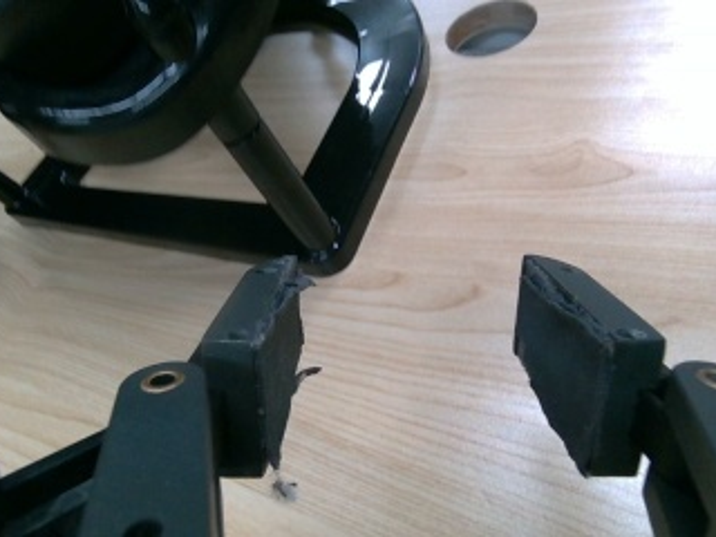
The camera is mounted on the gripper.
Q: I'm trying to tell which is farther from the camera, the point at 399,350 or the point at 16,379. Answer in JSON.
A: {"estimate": "point at 16,379"}
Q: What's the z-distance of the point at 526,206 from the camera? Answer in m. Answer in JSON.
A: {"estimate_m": 0.197}
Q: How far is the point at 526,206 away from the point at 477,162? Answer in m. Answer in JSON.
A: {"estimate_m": 0.036}
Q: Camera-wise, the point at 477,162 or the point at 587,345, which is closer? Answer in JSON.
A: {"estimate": "point at 587,345"}
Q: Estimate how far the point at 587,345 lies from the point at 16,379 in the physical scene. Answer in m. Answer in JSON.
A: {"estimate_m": 0.283}
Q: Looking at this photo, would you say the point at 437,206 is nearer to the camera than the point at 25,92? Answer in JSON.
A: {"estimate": false}
